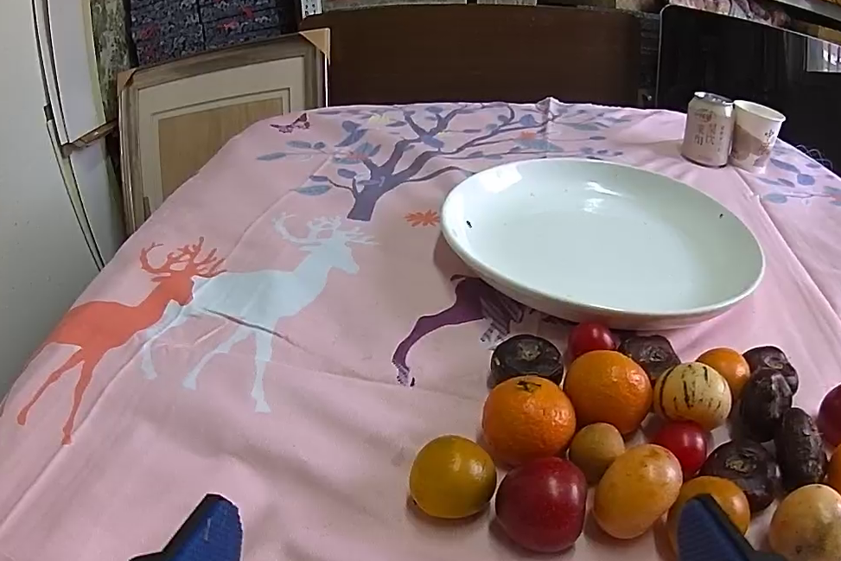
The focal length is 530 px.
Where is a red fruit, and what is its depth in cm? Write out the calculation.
Position in the image: (539, 502)
Opposite edges: (495, 504), (585, 504)
Size in pixels = 585 - 495 = 90 px
Real size ≈ 3.8 cm
Depth = focal length · real size / size in pixels = 530 · 3.8 / 90 = 22.4 cm
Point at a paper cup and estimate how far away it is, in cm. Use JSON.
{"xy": [755, 124], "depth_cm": 56.2}
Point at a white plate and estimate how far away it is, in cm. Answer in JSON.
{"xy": [573, 237], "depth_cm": 43.2}
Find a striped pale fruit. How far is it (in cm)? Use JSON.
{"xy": [692, 393], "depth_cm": 24.2}
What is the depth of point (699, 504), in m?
0.101
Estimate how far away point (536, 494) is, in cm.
21.0
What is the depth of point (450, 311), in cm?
36.2
